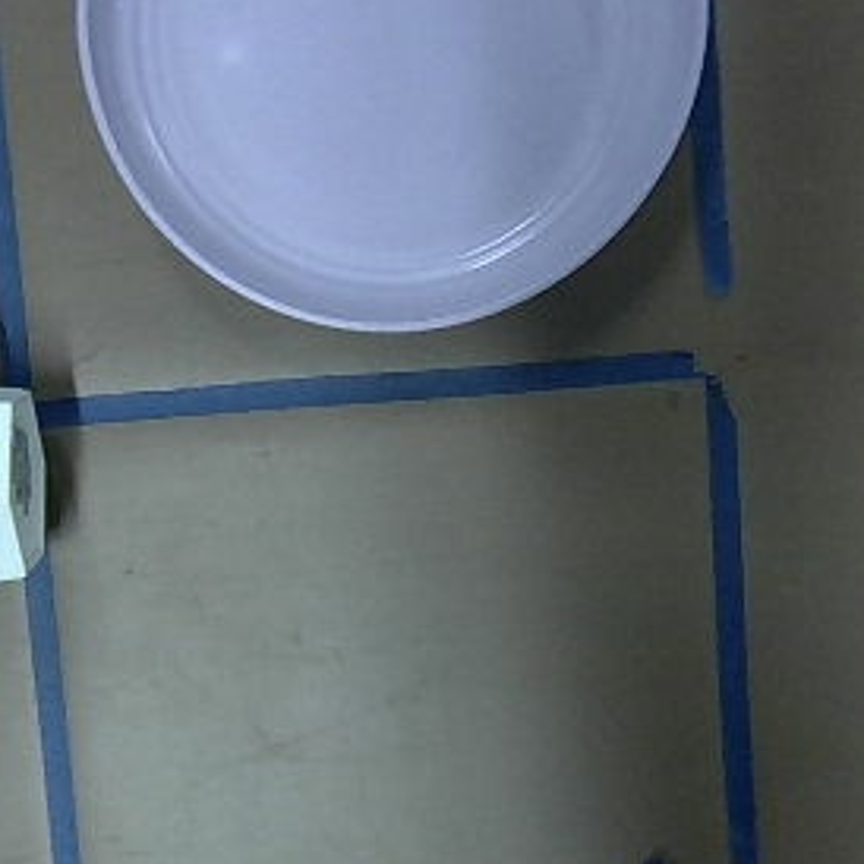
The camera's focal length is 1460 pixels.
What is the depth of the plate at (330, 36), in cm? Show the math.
True size: about 19.8 cm
Opposite edges: (80, 36), (704, 36)
Size in pixels = 704 - 80 = 624 px
Depth = focal length * true size / size in pixels = 1460 * 19.8 / 624 = 46.3 cm
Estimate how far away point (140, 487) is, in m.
0.507
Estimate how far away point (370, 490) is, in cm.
50.5
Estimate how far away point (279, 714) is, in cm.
51.5
